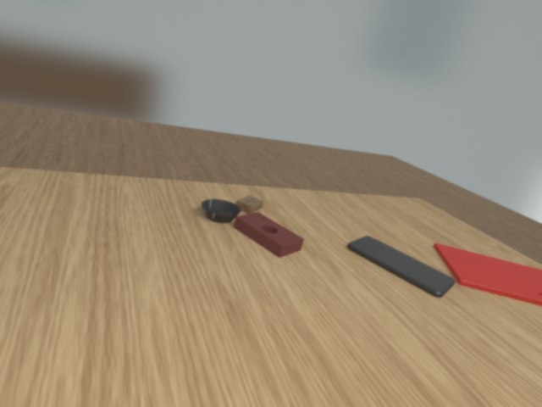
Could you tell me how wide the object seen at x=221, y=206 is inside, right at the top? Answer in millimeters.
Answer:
56 mm
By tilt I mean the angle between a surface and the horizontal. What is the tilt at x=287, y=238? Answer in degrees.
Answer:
1 degree
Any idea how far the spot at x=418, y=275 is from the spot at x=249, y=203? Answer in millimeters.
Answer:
271 mm
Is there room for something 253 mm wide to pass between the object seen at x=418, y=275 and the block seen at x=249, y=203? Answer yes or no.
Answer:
No
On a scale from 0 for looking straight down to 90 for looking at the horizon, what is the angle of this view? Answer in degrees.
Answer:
70 degrees
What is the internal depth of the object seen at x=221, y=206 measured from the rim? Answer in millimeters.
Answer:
13 mm
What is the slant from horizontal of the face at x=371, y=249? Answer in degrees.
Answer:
0 degrees
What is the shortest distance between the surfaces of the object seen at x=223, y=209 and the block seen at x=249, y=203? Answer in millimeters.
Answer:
20 mm
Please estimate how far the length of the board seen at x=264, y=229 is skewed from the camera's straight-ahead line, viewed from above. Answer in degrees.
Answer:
51 degrees
